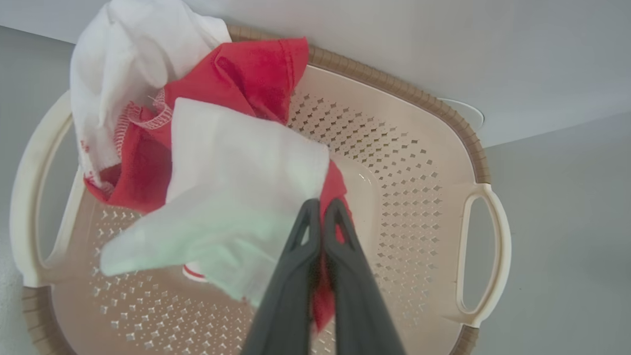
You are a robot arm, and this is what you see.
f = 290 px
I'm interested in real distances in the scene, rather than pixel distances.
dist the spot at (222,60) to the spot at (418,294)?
about 23.1 cm
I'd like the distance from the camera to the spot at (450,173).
about 23.5 cm
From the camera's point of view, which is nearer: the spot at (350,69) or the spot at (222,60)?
the spot at (222,60)
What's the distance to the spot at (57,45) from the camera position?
about 27.4 cm
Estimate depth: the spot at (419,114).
about 23.2 cm
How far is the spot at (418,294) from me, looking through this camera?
about 24.1 cm
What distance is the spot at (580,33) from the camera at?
about 14.2 cm
